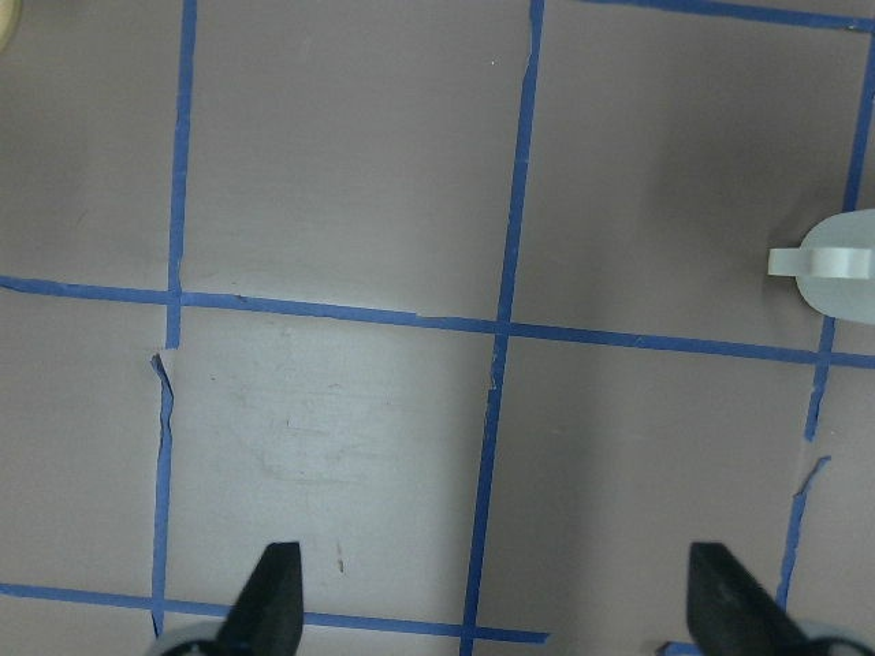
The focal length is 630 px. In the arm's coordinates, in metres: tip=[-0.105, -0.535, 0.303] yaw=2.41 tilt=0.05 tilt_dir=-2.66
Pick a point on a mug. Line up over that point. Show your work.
Mug: at (841, 260)
Spot straight below the gripper: (454, 382)
Error right in the picture ≈ 0.228 m
Error up in the picture ≈ 0.081 m
Picture right, in the arm's axes = (cos(yaw), sin(yaw)) = (cos(2.41), sin(2.41)) = (-0.744, 0.668)
Picture up, in the arm's axes = (-sin(yaw), cos(yaw)) = (-0.668, -0.744)
Move = error right * picture right + error up * picture up = 0.228 * (-0.744, 0.668) + 0.081 * (-0.668, -0.744) = (-0.224, 0.092) m
New position = tip + move = (-0.105, -0.535) + (-0.224, 0.092) = (-0.329, -0.443) m
Length of the move = sqrt((-0.224)^2 + 0.092^2) = 0.242 m
Lined up to begin with (within 0.02 m)? 0.242 >= 0.02, so no
